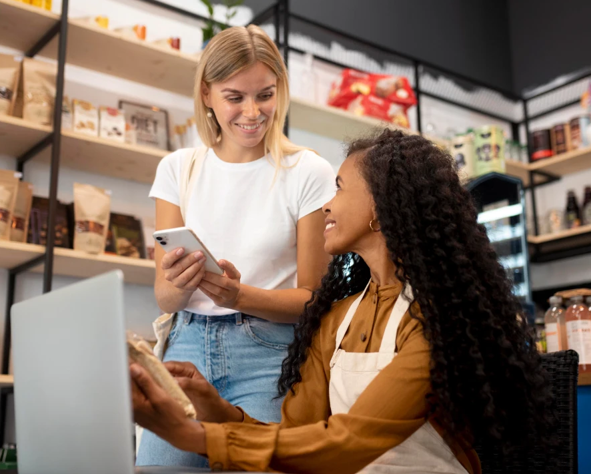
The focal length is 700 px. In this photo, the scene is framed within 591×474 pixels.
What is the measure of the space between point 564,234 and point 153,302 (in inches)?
97.8

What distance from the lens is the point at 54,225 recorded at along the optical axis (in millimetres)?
2549

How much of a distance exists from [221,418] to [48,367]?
44cm

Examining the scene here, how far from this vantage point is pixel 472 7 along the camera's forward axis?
5.06 metres

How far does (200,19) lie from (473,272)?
2712mm

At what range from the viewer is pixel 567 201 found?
442 cm

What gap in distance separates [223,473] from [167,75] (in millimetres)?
2601

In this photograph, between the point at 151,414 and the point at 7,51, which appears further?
the point at 7,51

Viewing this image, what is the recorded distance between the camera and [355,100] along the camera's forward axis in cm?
382

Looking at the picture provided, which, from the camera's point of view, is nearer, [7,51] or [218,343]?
[218,343]

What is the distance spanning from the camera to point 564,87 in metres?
4.65

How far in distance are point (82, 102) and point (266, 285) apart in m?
1.62

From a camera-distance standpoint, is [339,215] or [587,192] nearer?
[339,215]

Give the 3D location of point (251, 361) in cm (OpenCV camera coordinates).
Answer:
(-9, 26, 147)

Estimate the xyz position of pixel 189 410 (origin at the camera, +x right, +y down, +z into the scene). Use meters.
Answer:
(-0.13, 0.22, 0.88)

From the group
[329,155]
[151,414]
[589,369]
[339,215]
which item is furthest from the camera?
[329,155]

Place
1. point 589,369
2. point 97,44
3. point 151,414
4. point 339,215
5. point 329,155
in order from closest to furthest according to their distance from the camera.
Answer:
point 151,414, point 339,215, point 589,369, point 97,44, point 329,155

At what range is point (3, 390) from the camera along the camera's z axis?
8.81 feet

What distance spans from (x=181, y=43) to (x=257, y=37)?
194 cm

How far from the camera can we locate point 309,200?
1633 mm

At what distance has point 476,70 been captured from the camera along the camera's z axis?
4971 millimetres

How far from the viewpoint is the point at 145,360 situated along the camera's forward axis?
83cm

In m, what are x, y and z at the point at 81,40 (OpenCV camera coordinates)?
(-0.88, -0.81, 2.86)
